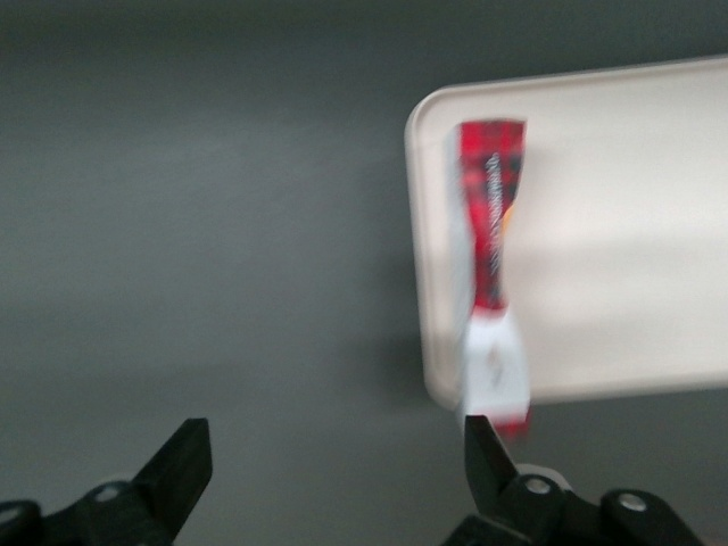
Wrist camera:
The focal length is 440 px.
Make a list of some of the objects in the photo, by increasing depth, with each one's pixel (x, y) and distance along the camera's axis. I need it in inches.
- red plaid snack packet: [490, 151], 12.3 in
- white plastic tray: [615, 264], 14.5 in

